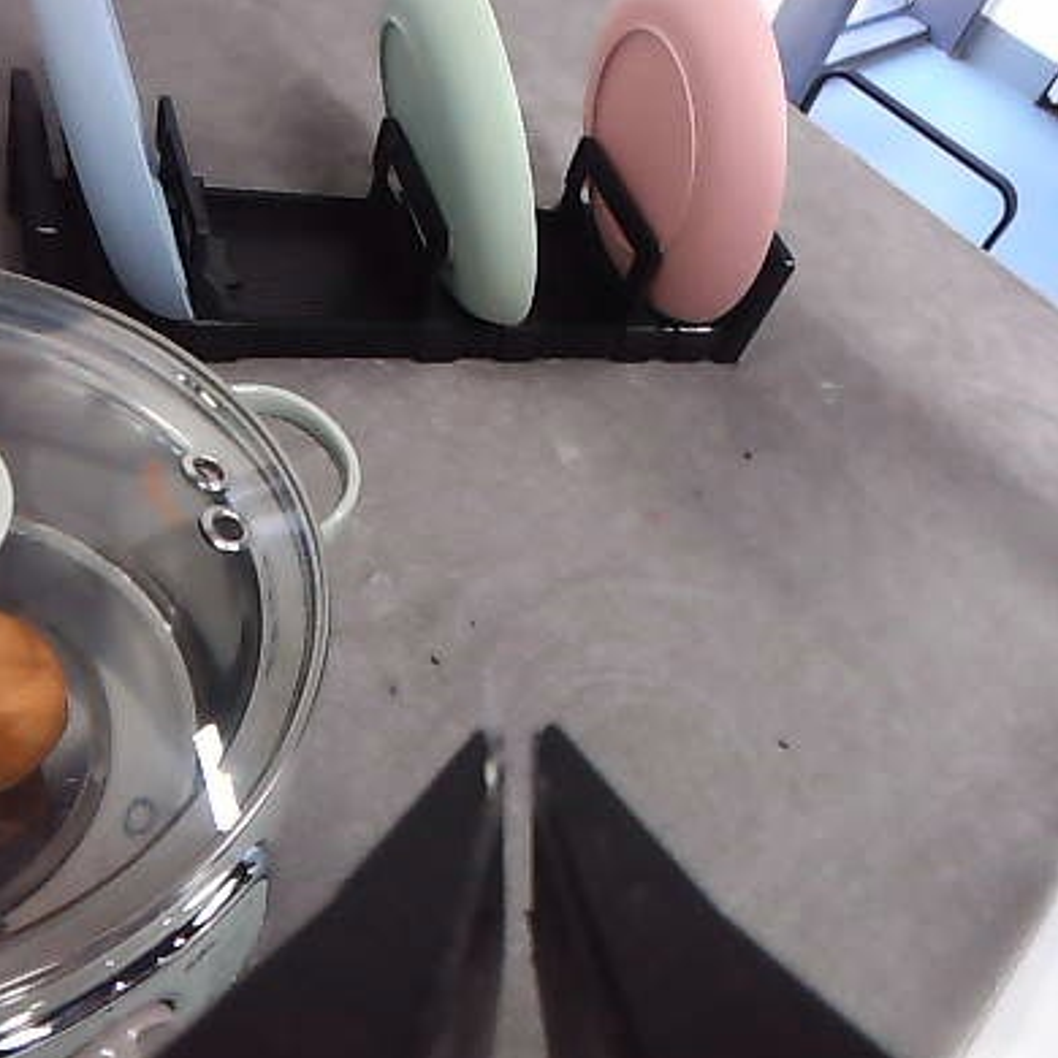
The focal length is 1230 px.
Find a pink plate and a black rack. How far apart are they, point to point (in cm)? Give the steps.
Pink plate: at (687, 88), depth ≈ 62.9 cm
Black rack: at (294, 272), depth ≈ 67.7 cm
Offset in the image plane ≈ 22.7 cm
Depth offset = 67.7 - 62.9 = 4.8 cm
Total distance = √(offset in the image plane² + depth offset²) = √(22.7² + 4.8²) = 23.2 cm
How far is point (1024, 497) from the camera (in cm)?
76.5
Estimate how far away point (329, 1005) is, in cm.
6.4
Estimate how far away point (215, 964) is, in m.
0.336
